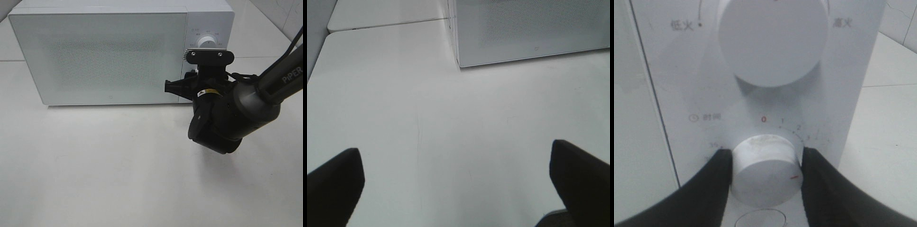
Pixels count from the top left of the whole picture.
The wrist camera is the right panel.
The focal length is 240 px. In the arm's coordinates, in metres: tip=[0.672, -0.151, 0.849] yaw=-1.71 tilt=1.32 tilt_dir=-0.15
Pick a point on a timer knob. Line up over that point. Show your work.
Timer knob: pixel (764, 163)
Going straight down, the gripper lands at: (766, 165)
Error right in the image ≈ -0.002 m
Error up in the image ≈ -0.007 m
Image right, in the arm's axes = (cos(yaw), sin(yaw)) = (cos(-1.71), sin(-1.71)) = (-0.139, -0.990)
Image up, in the arm's axes = (-sin(yaw), cos(yaw)) = (0.990, -0.139)
Move = error right × image right + error up × image up = -0.002 × (-0.139, -0.990) + (-0.007) × (0.990, -0.139) = (-0.007, 0.003) m
New position = tip + move = (0.672, -0.151) + (-0.007, 0.003) = (0.665, -0.148) m
Distance to move = √((-0.007)² + 0.003²) = 0.008 m
Lined up to begin with (within 0.02 m)? 0.008 < 0.02, so yes
